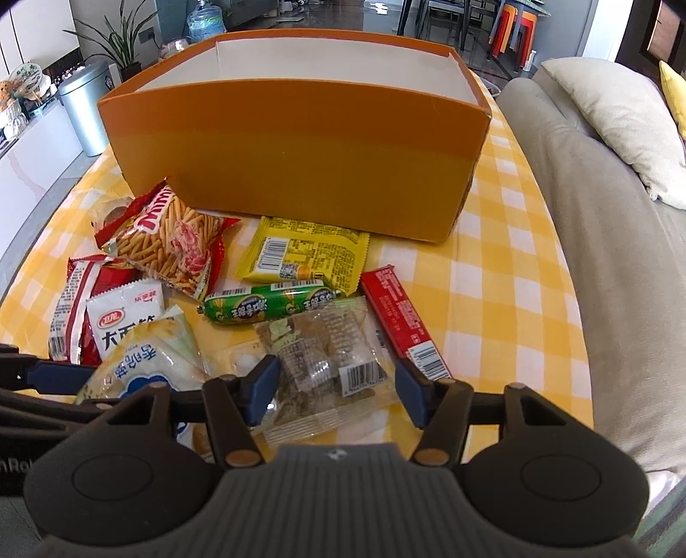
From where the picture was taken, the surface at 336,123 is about 0.175 m away.
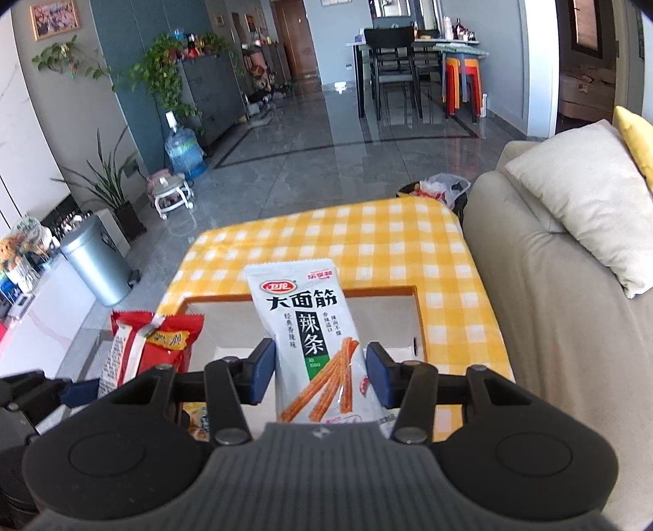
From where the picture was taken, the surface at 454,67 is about 1.858 m away.
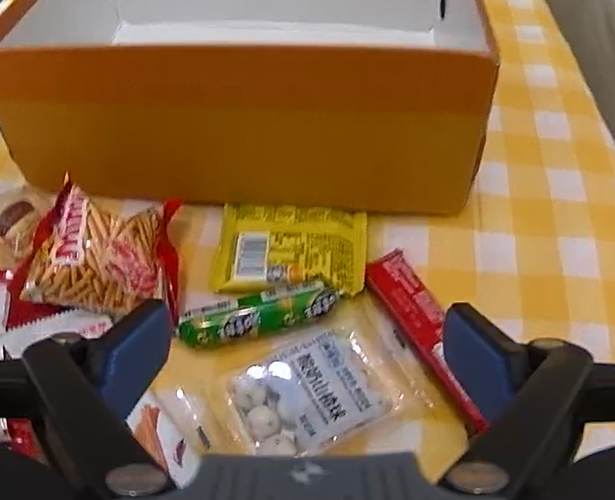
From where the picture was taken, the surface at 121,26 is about 0.490 m away.
